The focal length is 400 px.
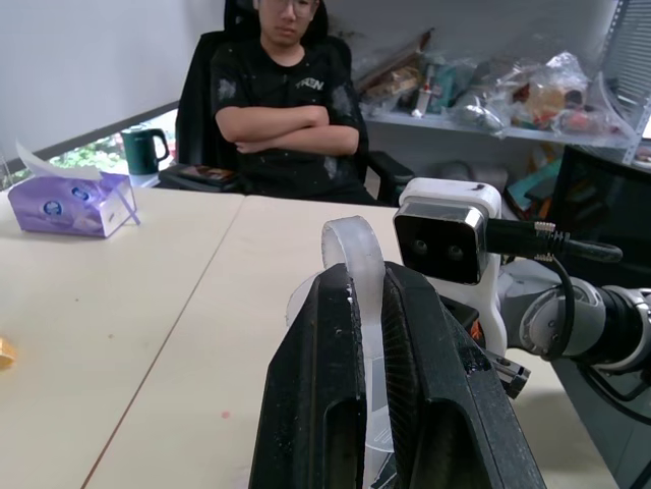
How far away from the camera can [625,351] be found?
28.4cm

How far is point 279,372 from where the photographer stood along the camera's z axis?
67mm

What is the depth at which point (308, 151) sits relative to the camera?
110.2 centimetres

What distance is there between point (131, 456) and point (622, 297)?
37.1cm

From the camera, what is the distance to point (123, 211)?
57.9 centimetres

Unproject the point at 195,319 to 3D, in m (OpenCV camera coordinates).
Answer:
(-0.134, 0.074, 0.413)

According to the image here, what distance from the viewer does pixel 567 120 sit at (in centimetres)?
136.5

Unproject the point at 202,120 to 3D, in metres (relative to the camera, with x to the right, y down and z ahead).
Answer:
(-0.359, -0.371, 1.164)

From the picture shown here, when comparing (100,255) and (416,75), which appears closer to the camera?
(100,255)

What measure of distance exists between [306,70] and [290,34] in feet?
0.342

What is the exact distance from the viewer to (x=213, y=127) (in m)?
1.177

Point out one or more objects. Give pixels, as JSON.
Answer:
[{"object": "white plunger ring", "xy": [356, 256]}]

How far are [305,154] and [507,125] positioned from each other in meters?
0.762

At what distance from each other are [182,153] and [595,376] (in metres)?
1.155

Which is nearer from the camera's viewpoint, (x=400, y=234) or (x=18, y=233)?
(x=400, y=234)

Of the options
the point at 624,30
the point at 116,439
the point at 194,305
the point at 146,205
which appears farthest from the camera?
the point at 624,30

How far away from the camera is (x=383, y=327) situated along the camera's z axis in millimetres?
88

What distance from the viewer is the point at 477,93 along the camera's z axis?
141.3cm
